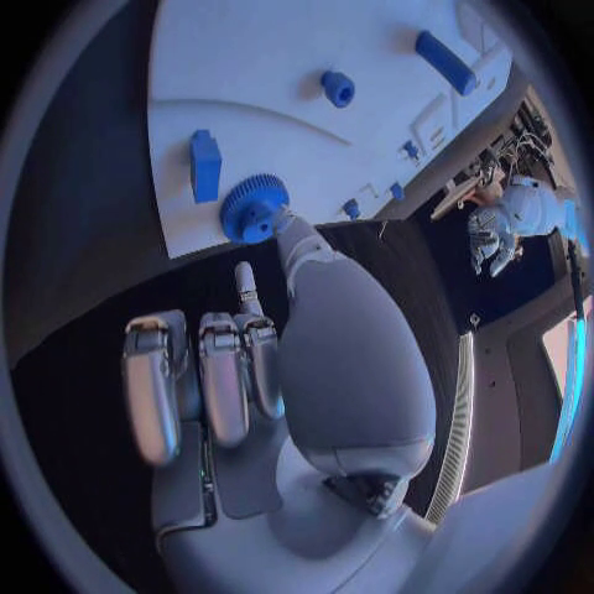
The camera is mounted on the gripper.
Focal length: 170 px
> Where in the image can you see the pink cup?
no pink cup in view
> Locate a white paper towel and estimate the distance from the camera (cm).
white paper towel not found
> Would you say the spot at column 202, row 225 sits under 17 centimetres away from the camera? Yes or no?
yes
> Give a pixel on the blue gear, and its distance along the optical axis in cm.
column 253, row 206, 11.4 centimetres
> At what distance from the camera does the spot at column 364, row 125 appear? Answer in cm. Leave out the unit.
10.5
